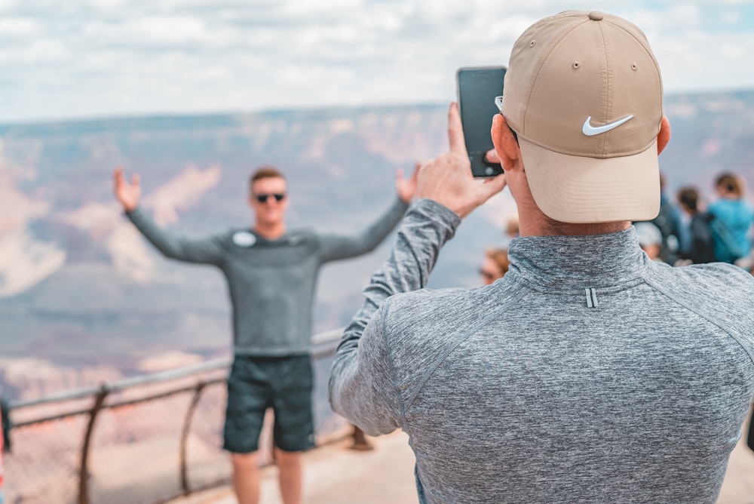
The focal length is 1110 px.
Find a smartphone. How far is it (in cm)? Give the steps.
Pixel: (479, 113)
Edges: (479, 66), (480, 176)
Size in pixels = √((480 - 479)² + (176 - 66)²) = 110 px
Actual size ≈ 14.6 cm
Depth = focal length · actual size / size in pixels = 1110 · 14.6 / 110 = 147.3 cm
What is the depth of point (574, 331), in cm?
117.8
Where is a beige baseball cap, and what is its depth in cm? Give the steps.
Pixel: (587, 116)
Edges: (568, 12), (605, 220)
Size in pixels = √((605 - 568)² + (220 - 12)²) = 211 px
Actual size ≈ 23.0 cm
Depth = focal length · actual size / size in pixels = 1110 · 23.0 / 211 = 121.0 cm
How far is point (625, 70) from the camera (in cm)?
119.1
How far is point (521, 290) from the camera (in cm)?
120.2
